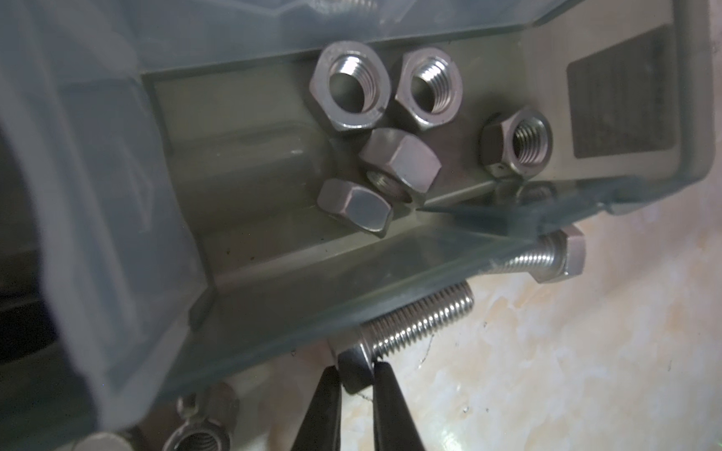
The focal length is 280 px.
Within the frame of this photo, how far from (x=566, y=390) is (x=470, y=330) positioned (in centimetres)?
7.4

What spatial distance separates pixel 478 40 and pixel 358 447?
0.156 meters

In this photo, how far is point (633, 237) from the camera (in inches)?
6.18

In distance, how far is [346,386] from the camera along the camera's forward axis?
85 millimetres

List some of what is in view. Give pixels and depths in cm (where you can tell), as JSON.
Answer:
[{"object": "table", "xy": [557, 395], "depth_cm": 14.6}, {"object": "silver screw", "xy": [415, 322], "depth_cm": 9.4}, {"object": "organizer case", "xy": [318, 304]}]

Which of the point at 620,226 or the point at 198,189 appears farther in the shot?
the point at 620,226

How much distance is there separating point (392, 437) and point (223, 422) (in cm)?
4.9

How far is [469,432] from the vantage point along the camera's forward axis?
12.8 centimetres

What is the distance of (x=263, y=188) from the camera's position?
8.8 centimetres

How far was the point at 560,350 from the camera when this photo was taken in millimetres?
144

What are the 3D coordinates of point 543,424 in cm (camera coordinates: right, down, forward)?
(9.2, 9.4, 14.4)

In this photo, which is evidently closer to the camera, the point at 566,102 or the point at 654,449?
the point at 566,102

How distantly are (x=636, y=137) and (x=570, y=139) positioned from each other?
0.022m

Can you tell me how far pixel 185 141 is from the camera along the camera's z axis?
7.9 cm

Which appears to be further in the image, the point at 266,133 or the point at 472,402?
the point at 472,402

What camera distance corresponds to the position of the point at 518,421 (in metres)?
0.138

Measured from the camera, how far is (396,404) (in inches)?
2.93

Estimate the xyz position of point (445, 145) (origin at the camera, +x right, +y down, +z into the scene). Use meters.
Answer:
(0.033, -0.029, 0.109)
